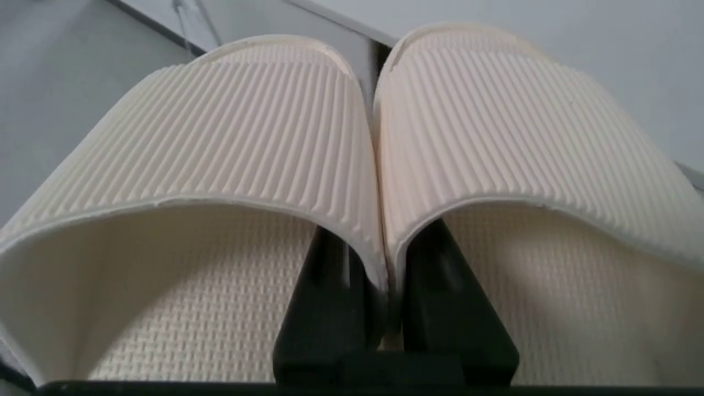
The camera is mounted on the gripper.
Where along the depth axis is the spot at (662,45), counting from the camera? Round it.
Approximately 0.29 metres

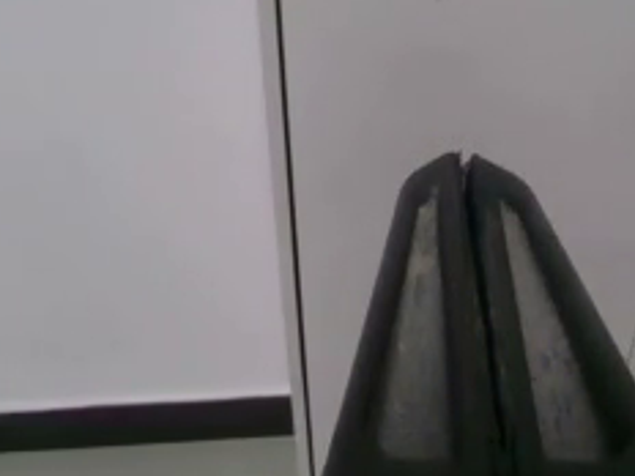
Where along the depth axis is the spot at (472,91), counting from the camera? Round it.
Approximately 0.53 metres

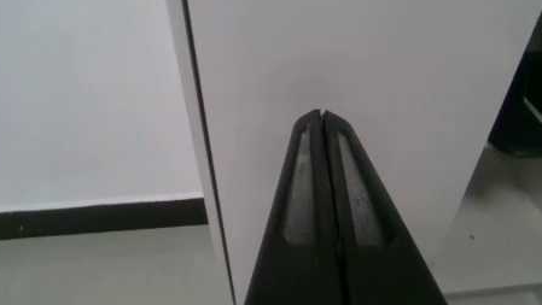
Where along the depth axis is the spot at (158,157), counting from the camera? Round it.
Approximately 0.72 metres

